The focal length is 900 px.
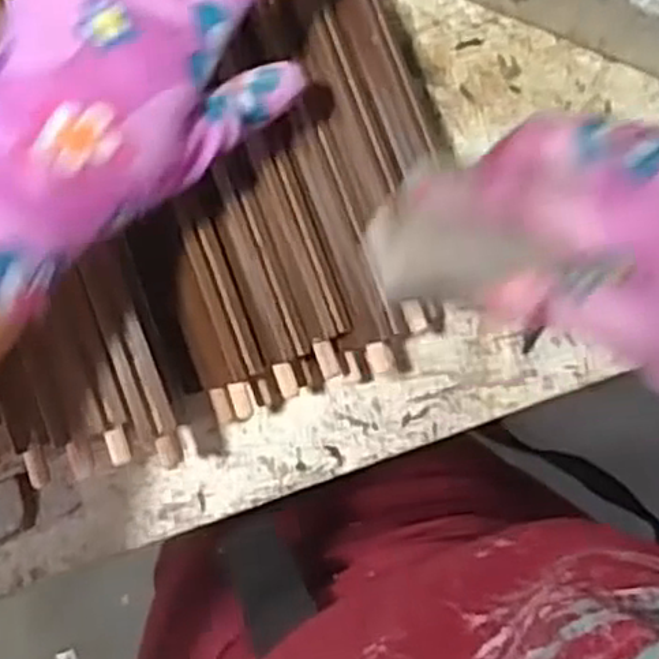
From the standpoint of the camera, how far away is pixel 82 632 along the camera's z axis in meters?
1.35

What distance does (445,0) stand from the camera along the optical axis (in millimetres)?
436

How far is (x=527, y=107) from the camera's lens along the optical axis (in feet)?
1.44

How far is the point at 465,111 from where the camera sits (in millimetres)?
437

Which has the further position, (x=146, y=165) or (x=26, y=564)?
(x=26, y=564)

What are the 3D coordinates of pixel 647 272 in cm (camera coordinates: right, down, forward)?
(9.7, -1.8, 28.2)

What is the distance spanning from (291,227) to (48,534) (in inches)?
7.20

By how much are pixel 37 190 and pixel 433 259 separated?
13.7 centimetres

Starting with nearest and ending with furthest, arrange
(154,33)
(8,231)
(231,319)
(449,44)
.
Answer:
(8,231)
(154,33)
(231,319)
(449,44)

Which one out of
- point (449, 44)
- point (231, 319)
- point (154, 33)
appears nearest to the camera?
point (154, 33)

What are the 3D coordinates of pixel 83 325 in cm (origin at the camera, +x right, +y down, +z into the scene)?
(-10.0, -0.2, 36.3)

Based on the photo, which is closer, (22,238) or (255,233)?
(22,238)

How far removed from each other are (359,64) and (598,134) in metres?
0.12

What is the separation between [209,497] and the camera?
42.9cm

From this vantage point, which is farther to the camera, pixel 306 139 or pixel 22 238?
pixel 306 139

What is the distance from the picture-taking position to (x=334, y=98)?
0.39 meters

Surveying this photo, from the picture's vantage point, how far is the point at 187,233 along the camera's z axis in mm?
380

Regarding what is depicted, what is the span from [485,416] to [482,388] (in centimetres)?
1.4

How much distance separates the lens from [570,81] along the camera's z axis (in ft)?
1.45

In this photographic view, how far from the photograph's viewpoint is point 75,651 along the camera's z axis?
134.0 centimetres

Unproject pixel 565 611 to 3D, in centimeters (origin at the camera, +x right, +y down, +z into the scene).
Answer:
(5.8, 6.8, 23.5)

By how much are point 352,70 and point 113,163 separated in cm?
13.6

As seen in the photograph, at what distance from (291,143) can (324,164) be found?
0.02 meters
